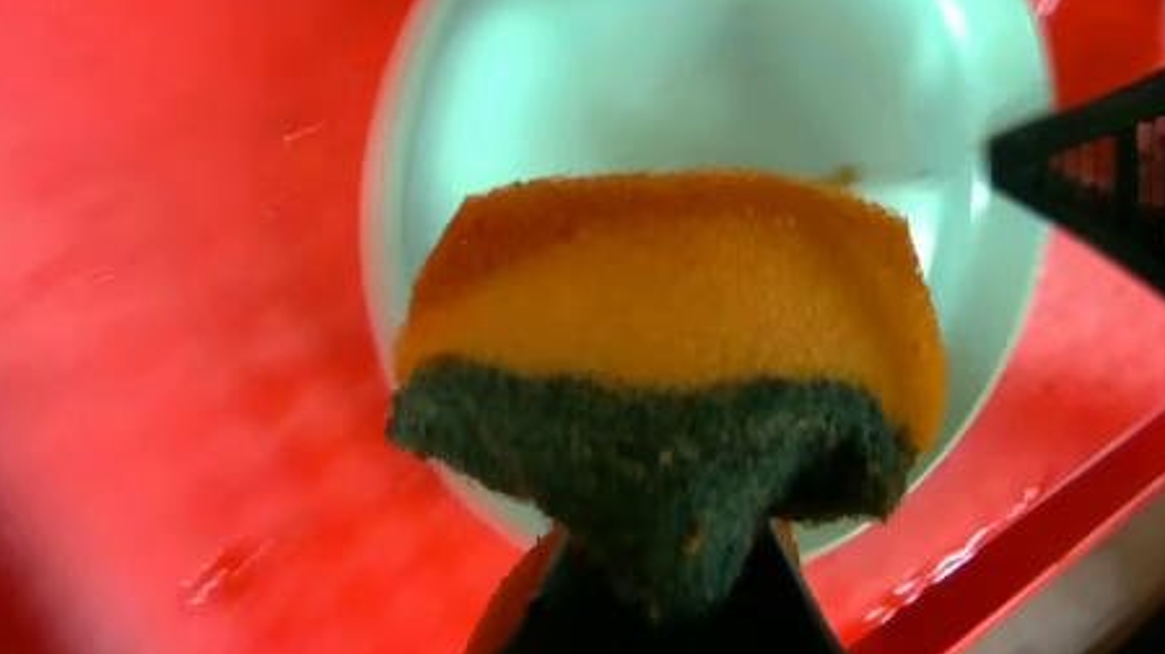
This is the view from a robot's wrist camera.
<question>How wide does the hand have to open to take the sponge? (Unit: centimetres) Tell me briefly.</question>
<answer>Close to 5.2 cm.</answer>
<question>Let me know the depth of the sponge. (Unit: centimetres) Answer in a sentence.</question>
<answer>The depth is 6.8 cm.</answer>
